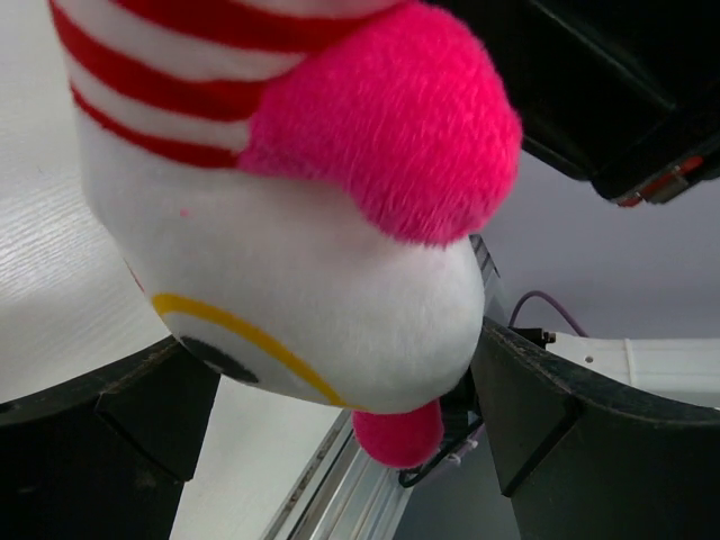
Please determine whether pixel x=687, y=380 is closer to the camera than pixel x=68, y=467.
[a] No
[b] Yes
a
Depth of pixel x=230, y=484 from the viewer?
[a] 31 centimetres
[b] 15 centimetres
a
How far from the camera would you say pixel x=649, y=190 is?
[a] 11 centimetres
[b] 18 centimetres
a
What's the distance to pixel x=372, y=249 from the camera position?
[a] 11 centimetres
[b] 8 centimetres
b
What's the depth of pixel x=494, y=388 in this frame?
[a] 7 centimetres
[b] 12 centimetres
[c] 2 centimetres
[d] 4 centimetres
b
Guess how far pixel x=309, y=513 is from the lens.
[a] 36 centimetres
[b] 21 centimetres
a
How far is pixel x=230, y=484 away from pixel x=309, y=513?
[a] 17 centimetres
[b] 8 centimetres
b
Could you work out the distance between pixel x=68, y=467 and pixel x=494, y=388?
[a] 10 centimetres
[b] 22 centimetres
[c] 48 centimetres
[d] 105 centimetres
a
